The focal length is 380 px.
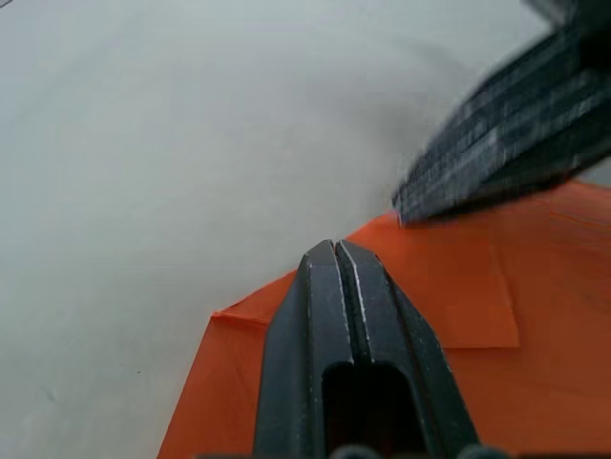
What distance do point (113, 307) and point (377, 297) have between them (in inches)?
2.64

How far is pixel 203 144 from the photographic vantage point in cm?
12.6

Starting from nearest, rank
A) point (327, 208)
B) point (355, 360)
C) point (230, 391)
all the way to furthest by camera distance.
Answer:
point (355, 360) < point (230, 391) < point (327, 208)

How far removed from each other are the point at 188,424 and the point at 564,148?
99 millimetres

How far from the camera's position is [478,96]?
0.311 ft

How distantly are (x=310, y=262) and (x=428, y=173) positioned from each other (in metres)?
0.044

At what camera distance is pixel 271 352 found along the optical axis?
0.061 metres

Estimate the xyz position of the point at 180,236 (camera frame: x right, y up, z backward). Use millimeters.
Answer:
(-35, -2, -106)

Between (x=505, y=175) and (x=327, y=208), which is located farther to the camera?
(x=327, y=208)

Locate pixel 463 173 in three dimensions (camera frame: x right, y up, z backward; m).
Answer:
(0.037, 0.013, -0.089)

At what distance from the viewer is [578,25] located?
0.083m

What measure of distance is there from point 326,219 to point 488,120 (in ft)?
0.166

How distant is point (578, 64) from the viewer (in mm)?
83

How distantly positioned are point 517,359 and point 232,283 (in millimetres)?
74

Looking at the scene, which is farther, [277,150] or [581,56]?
[277,150]

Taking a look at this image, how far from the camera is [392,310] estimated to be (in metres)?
0.066

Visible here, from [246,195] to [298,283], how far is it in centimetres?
5.1

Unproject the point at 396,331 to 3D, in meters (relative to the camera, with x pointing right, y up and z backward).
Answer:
(0.015, -0.017, -0.062)

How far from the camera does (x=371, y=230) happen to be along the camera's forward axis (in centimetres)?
11.4

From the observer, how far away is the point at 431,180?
9.6cm

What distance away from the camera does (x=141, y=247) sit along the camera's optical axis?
103mm

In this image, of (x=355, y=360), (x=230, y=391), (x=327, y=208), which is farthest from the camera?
(x=327, y=208)
